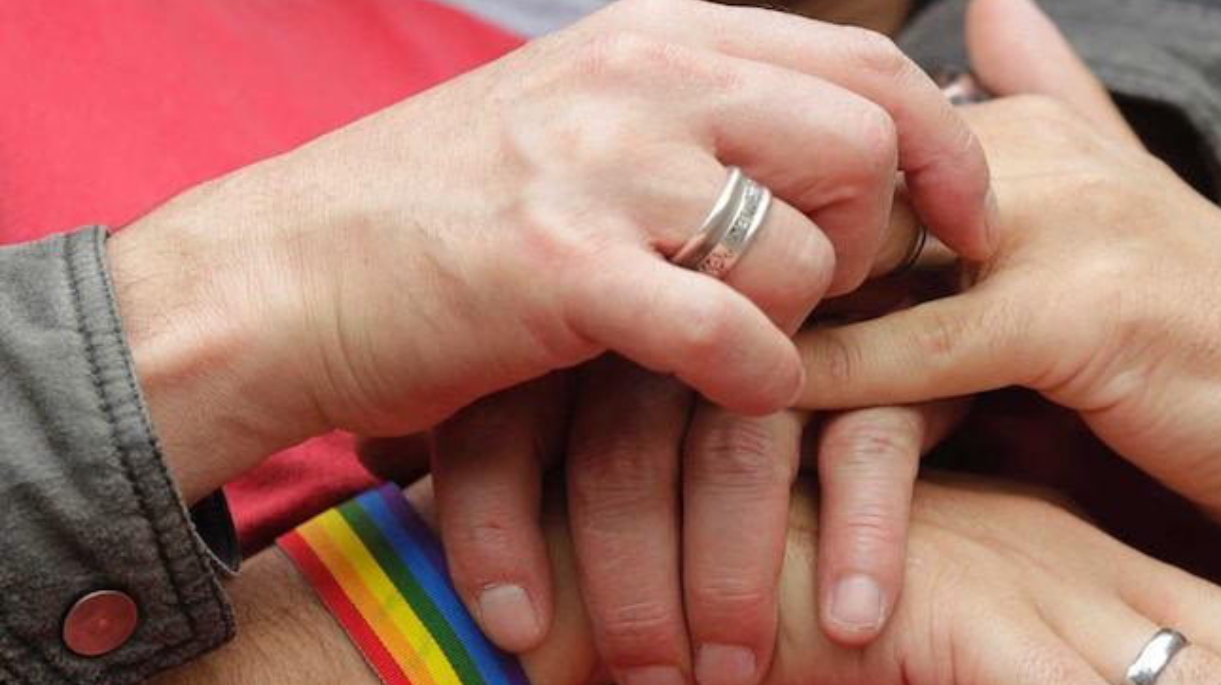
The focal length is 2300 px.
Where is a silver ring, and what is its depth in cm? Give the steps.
Location: (725, 228)
Opposite edges: (693, 269), (758, 184)
Size in the image = √((758 − 693)² + (269 − 184)²) = 107 px
Physical size ≈ 2.0 cm
Distance = focal length × physical size / size in the image = 2300 × 2.0 / 107 = 43.0 cm
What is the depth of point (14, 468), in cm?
42.2
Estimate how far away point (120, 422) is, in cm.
42.5
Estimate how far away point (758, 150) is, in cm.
44.0
